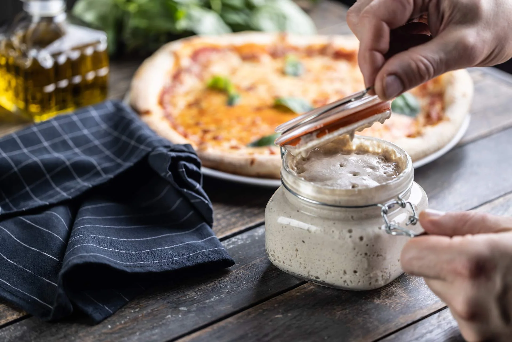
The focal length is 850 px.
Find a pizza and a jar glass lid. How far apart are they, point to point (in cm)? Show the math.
Pizza: at (275, 93), depth ≈ 81.9 cm
Jar glass lid: at (332, 122), depth ≈ 53.8 cm
Difference across the image ≈ 5.3 cm
Depth difference = 81.9 − 53.8 = 28.1 cm
Total distance = √(difference across the image² + depth difference²) = √(5.3² + 28.1²) = 28.6 cm
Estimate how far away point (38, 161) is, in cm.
66.4
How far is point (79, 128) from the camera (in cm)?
71.3
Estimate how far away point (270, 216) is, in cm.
56.8
